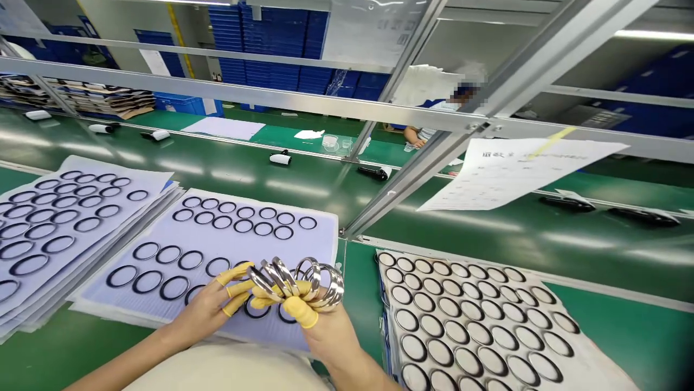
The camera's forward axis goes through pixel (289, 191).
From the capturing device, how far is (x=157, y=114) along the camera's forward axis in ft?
4.924

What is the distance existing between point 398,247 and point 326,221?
0.332m

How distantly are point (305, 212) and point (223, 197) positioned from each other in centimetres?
28.2

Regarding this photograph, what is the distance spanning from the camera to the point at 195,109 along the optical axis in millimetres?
1607

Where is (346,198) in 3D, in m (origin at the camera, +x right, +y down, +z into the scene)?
(0.435, 0.070, 1.318)

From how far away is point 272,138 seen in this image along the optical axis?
47.93 inches

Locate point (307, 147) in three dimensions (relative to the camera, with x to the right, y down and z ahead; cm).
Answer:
(12.4, -40.8, 119.5)

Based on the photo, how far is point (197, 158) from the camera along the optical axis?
5.158 feet

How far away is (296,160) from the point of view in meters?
1.002

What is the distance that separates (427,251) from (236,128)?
55.77 inches

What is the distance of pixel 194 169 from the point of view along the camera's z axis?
1.581 metres

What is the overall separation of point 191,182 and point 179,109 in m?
0.882

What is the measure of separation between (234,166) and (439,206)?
4.964 ft

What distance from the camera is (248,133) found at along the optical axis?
1.219 m

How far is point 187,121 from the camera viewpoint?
168.3 centimetres

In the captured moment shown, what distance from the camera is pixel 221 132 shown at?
3.903 feet

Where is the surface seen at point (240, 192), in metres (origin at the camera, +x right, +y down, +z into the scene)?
(-0.452, 0.013, 1.548)
